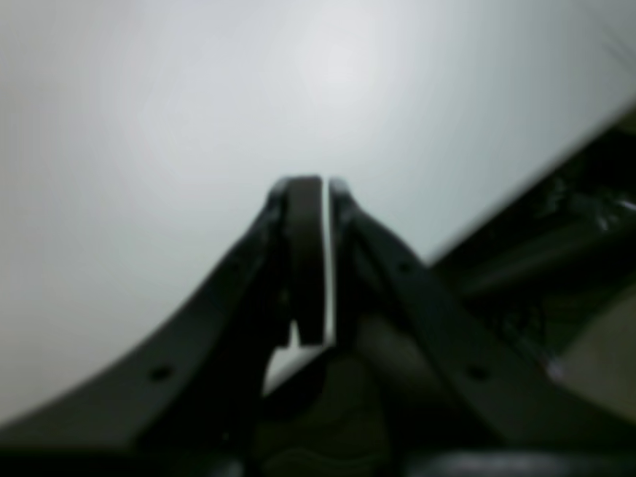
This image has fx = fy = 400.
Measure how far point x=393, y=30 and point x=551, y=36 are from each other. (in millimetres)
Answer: 150 mm.
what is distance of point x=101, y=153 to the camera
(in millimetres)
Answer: 200 mm.
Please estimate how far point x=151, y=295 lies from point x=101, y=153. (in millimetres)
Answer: 78 mm.
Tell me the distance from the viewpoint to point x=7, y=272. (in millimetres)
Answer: 171 mm.
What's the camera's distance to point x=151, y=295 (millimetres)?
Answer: 182 mm.
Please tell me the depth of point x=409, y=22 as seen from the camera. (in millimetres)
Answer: 291 mm.
